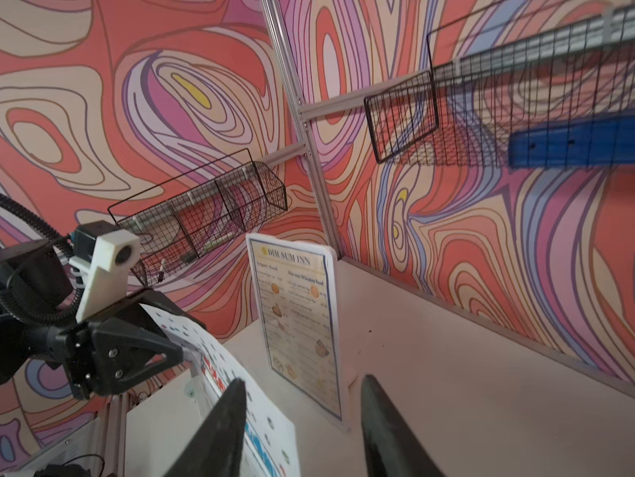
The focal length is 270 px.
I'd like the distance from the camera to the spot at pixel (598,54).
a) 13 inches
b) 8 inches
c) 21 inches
a
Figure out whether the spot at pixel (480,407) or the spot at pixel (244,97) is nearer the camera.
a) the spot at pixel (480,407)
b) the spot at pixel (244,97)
a
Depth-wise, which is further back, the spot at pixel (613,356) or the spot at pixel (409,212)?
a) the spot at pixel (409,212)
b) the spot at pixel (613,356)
a
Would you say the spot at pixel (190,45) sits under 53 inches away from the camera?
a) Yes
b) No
a
